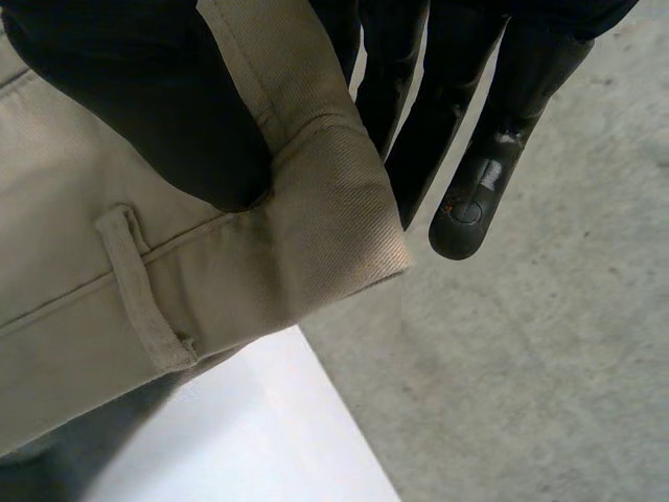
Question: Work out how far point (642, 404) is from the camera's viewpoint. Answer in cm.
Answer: 53.4 cm

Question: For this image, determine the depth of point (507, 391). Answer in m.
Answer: 0.594 m

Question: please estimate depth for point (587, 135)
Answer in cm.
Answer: 54.3 cm

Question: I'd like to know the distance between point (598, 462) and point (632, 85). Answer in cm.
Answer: 50.3 cm

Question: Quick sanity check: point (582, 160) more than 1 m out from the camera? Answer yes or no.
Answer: no

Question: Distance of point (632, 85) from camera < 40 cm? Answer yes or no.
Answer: no

